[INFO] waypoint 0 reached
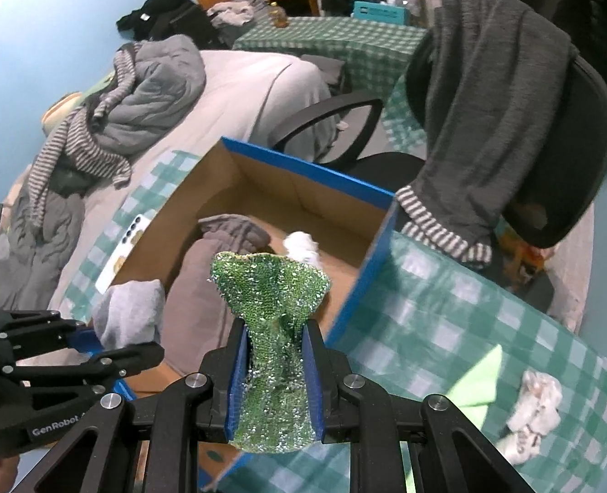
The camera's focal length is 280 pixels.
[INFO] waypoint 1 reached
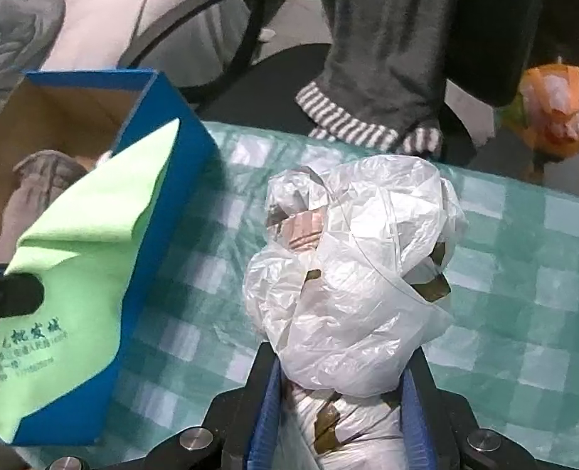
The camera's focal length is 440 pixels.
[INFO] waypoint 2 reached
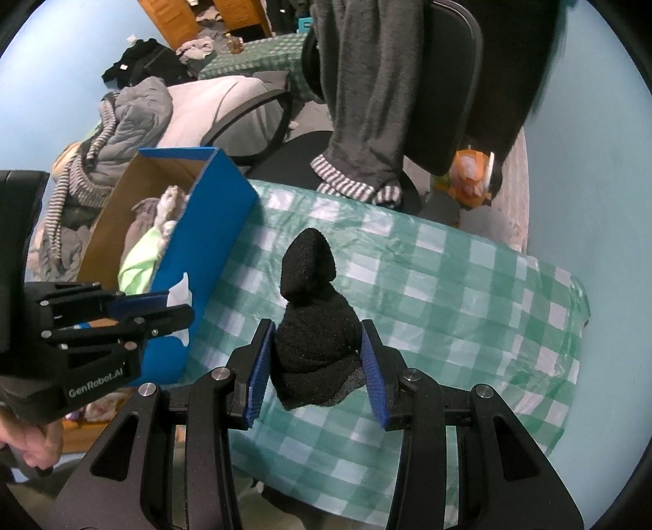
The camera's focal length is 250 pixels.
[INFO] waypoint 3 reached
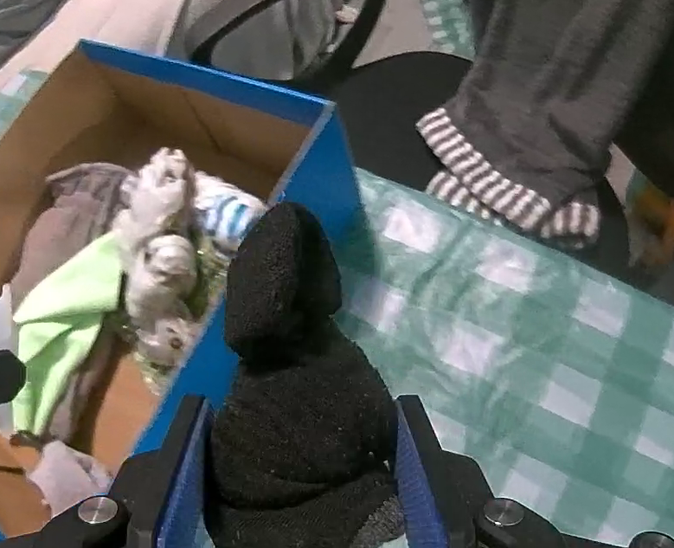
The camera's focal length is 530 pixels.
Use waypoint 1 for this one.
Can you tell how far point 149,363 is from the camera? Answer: About 35.2 cm from the camera.
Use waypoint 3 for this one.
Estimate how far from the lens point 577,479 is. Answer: 28.4 cm.
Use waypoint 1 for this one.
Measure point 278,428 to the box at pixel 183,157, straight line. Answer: roughly 30.9 cm
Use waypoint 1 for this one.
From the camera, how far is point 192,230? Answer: Point 192,230 sits about 39.0 cm away.
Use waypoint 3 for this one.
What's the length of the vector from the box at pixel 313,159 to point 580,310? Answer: Around 19.5 cm, point to point.
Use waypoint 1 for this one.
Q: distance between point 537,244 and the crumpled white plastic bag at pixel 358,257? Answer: 25.5 cm or so.
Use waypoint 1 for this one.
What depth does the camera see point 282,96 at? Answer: Somewhere near 71.8 cm.
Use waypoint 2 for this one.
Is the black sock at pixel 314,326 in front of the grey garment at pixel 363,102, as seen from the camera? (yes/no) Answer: Yes
